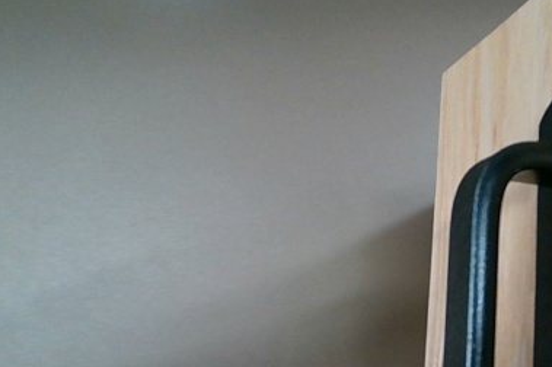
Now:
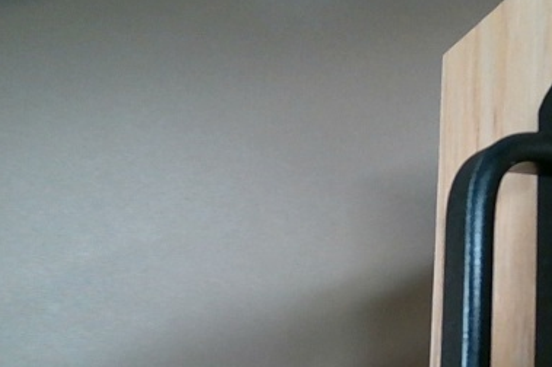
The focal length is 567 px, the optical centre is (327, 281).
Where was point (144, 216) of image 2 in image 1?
out of view
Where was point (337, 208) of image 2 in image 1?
[188, 215]
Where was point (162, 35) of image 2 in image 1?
out of view
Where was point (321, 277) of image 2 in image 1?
[167, 287]
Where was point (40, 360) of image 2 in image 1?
out of view
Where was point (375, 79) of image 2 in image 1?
[235, 80]
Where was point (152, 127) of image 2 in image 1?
out of view
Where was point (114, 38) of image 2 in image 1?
out of view
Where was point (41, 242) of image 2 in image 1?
out of view
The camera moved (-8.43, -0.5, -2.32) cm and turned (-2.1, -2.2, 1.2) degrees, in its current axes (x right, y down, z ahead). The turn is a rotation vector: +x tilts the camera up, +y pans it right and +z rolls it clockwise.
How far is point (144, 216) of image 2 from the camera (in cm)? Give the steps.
Same point in image 1: out of view, so can't triangulate
Depth ≈ 36.1 cm
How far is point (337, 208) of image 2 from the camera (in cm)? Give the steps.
Same point in image 1: (188, 215)
Lens distortion: small
Without the rotation = (188, 215) rotated by (2.1, 2.2, -1.2) degrees = (209, 197)
Parallax in x = 209 - 337 = -128 px
Pixels from centre = 209 - 327 = -118 px
Depth = (focal length * move right - pixels from centre * move ahead) / parallax = (567 * (-8.43) - (-118) * (-2.32)) / (-128) = (-4779.81 - 273.76) / (-128) = -5053.57 / (-128) = 39.5 cm
